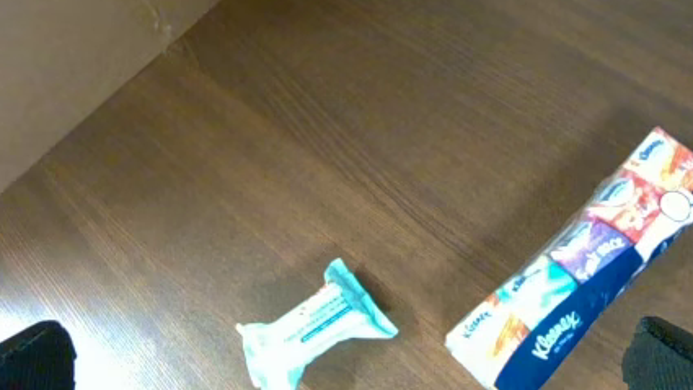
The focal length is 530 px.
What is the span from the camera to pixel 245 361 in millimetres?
490

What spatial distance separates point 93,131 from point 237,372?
33.1 cm

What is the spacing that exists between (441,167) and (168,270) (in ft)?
0.95

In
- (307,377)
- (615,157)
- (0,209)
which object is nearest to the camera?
(307,377)

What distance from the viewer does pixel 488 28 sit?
0.59 metres

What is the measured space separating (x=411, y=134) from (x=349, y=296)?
0.19 m

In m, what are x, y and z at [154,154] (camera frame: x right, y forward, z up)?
(-0.213, 0.595, 0.046)

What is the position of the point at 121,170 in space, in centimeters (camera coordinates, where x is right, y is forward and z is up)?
(-24.7, 59.2, 2.7)

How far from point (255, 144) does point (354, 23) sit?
0.19 metres

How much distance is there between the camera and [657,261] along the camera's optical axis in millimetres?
464

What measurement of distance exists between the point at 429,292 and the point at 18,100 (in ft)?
1.51

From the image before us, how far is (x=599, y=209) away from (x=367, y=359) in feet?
0.77

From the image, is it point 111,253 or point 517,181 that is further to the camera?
point 111,253

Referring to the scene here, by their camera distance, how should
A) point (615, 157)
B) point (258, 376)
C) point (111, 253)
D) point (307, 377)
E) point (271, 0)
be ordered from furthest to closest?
1. point (271, 0)
2. point (111, 253)
3. point (615, 157)
4. point (307, 377)
5. point (258, 376)

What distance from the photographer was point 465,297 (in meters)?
0.48

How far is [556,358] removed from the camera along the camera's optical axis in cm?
39.9

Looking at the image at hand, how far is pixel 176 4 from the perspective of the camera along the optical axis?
2.060 ft

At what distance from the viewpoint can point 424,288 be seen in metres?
0.49

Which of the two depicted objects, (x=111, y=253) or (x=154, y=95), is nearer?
(x=111, y=253)

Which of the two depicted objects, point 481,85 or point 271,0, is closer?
point 481,85

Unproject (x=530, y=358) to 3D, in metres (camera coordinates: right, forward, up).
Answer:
(0.139, 0.398, -0.122)

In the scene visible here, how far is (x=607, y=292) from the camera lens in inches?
16.15

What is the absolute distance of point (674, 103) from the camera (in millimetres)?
520
